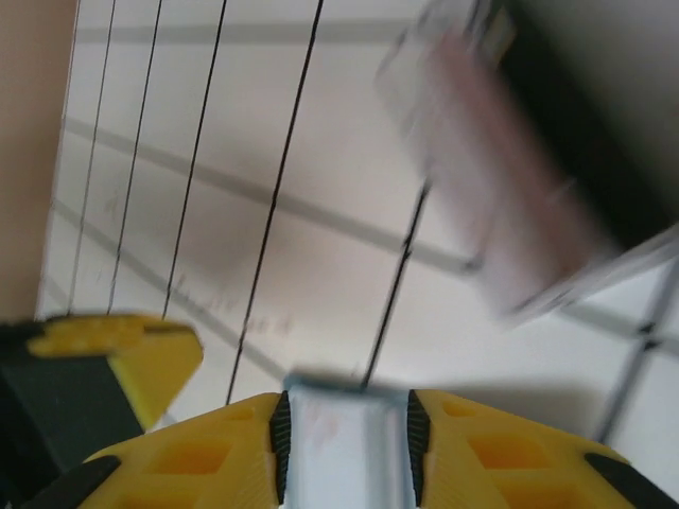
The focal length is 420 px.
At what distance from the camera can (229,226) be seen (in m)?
0.29

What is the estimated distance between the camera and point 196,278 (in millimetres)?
316

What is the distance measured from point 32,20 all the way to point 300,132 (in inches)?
19.23

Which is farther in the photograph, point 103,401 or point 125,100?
point 125,100

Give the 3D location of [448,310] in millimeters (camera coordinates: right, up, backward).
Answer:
(49, -23, -188)

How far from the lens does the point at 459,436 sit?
0.224 feet

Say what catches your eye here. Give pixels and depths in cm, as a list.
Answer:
- pale card (346,452): 21.0 cm

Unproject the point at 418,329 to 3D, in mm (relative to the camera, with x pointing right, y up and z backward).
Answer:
(37, -33, -198)

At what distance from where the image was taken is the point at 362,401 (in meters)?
0.21

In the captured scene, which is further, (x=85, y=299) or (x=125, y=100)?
(x=85, y=299)

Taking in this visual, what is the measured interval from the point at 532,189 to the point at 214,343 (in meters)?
0.25

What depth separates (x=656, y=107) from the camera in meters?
0.10

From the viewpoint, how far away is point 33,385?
149mm

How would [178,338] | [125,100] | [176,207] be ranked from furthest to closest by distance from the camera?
[125,100] > [176,207] > [178,338]

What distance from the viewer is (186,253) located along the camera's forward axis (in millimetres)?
326

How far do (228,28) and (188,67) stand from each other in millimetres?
54

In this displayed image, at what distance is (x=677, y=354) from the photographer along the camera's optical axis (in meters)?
0.14

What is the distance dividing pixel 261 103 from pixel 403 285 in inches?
6.15
